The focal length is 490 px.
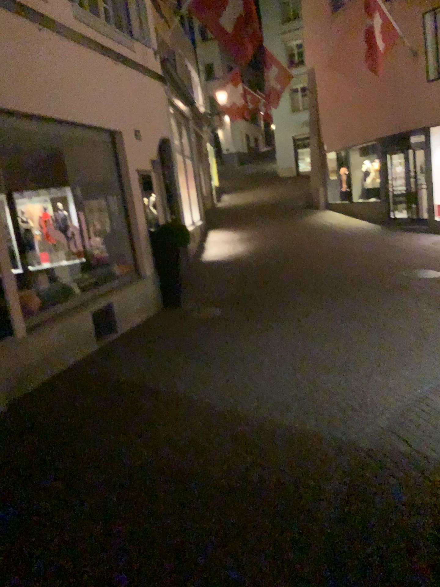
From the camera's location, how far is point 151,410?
13.4ft

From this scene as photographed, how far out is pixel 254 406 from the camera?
4.11m

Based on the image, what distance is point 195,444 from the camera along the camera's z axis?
347 cm

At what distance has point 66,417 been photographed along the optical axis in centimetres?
403

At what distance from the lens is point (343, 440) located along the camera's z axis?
3.44 metres

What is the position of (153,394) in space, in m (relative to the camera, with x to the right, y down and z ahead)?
(-0.58, 0.96, 4.40)

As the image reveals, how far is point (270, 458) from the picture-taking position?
3.22m

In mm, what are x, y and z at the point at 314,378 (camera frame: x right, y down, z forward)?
(902, 866, 4680)

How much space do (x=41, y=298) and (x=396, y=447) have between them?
139 inches

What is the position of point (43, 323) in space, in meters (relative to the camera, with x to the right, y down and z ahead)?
(-1.74, 0.36, 4.89)

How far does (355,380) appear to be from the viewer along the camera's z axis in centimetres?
462

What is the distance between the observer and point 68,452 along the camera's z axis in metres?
3.46

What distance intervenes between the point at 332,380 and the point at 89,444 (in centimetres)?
228

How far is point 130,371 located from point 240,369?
3.61ft

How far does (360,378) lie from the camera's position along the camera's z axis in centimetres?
467
